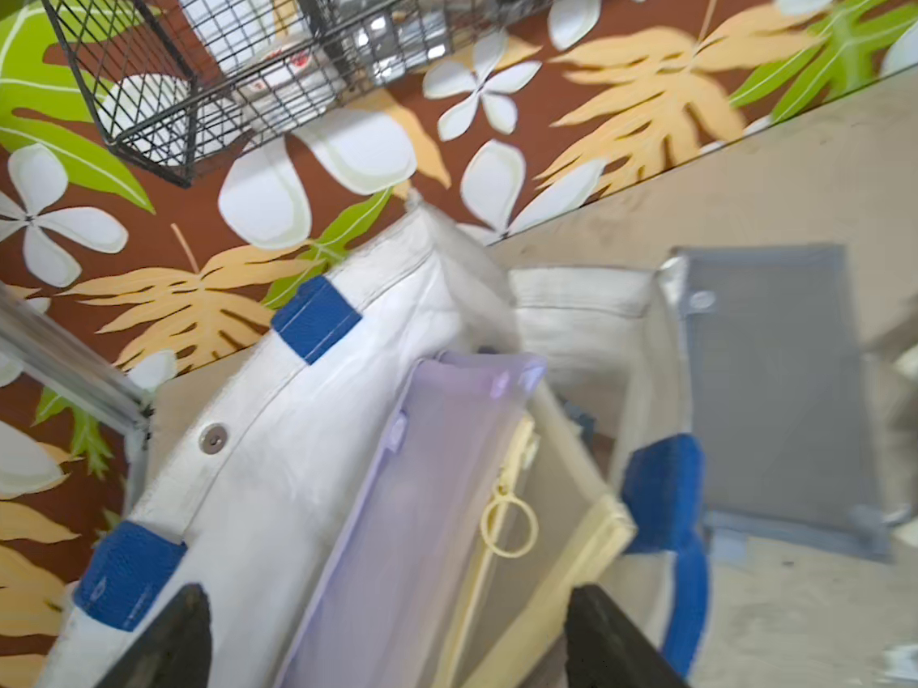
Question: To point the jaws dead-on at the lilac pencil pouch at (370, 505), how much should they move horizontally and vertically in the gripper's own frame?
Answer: left by 10 mm, down by 139 mm

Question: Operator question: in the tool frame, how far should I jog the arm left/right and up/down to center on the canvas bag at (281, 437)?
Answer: left by 60 mm, down by 109 mm

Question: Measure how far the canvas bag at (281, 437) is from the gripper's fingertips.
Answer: about 219 mm

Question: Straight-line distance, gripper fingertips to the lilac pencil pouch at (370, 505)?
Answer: about 214 mm

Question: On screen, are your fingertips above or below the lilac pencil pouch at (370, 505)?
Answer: below

